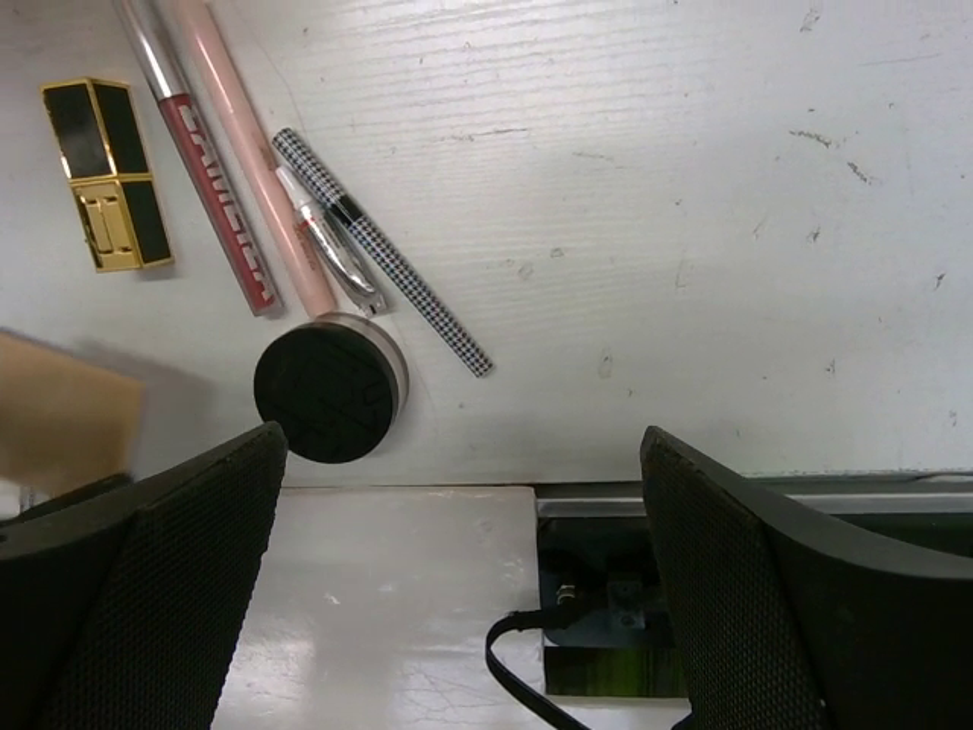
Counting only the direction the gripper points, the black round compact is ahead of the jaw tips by 0.07 m.
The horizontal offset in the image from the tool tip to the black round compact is 0.06 m to the left.
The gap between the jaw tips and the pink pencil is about 0.20 m.
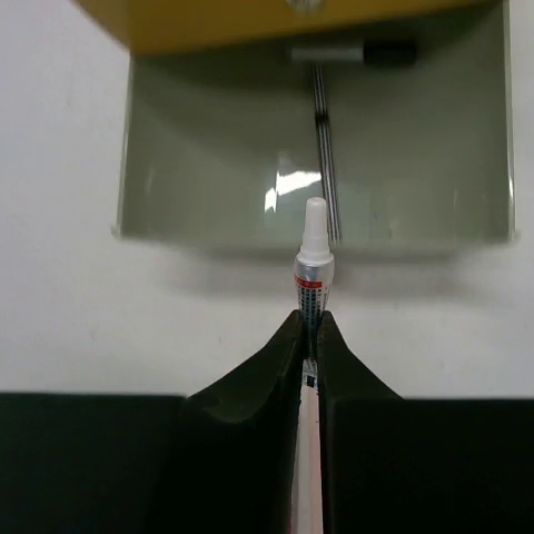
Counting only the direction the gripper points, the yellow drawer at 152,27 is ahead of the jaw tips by 0.16 m.
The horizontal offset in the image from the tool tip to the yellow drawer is 0.09 m to the left.
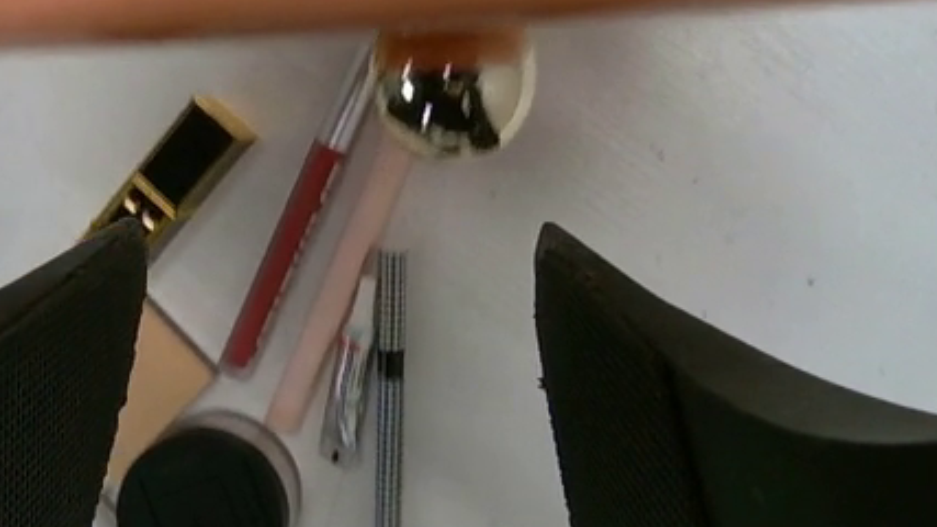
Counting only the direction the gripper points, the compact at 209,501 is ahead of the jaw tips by 0.01 m.
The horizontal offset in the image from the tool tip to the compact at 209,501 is 0.05 m to the left.
